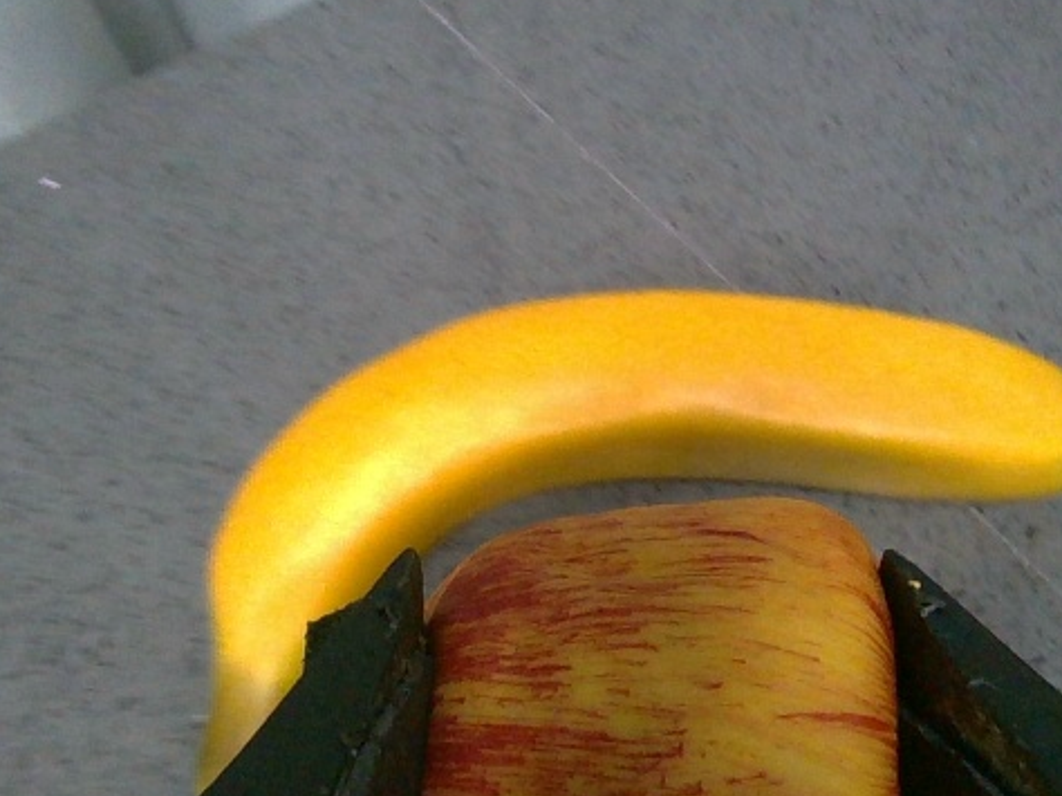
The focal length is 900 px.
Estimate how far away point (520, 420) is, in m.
0.17
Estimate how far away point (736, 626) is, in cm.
8.0
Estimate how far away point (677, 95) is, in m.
0.27
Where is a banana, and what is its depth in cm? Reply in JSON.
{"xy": [581, 389], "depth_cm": 17.5}
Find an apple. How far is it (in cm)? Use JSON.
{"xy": [666, 723], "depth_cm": 7.6}
